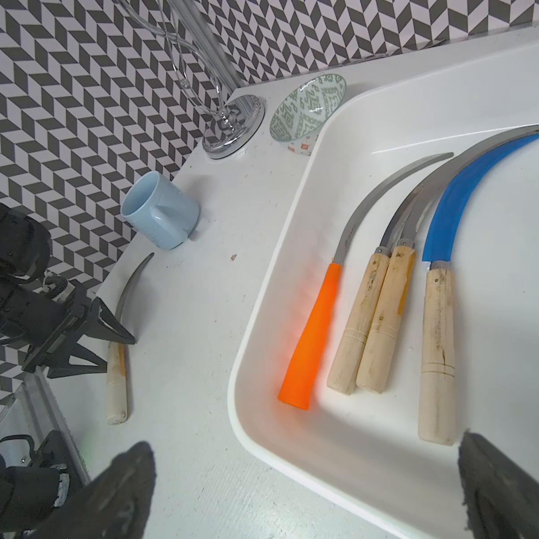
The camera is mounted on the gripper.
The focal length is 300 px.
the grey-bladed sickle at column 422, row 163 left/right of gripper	Right.
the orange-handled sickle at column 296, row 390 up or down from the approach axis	Down.
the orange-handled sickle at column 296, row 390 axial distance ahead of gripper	0.14m.
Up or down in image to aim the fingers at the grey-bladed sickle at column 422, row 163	Up.
